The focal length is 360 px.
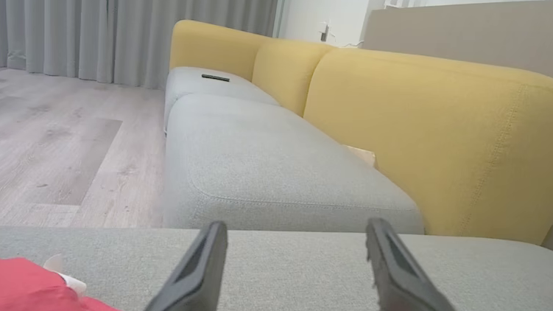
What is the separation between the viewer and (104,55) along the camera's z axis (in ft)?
11.245

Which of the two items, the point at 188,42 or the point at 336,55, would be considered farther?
the point at 188,42

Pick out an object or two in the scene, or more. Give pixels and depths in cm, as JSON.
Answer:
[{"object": "yellow backrest", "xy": [441, 133], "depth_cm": 86.1}]

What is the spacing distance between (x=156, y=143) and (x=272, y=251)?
1702mm

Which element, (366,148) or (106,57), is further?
(106,57)

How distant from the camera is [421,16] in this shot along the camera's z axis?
4.979ft

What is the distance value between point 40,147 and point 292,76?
122.3cm

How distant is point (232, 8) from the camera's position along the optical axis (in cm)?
362.7

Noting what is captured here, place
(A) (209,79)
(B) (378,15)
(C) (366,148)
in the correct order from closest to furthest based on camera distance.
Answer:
(C) (366,148) → (B) (378,15) → (A) (209,79)

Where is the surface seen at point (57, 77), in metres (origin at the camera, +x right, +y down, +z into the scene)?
(-1.903, -0.675, 3.282)

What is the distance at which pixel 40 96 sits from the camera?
250.7 cm

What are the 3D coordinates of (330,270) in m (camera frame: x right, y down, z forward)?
(0.062, 0.131, 0.395)

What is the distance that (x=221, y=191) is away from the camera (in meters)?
0.679

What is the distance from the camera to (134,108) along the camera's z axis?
2.648m

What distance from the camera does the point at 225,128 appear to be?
102.8 cm

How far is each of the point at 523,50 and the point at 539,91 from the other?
15.52 inches

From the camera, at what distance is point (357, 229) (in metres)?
0.737

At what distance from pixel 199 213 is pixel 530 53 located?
101.0 cm
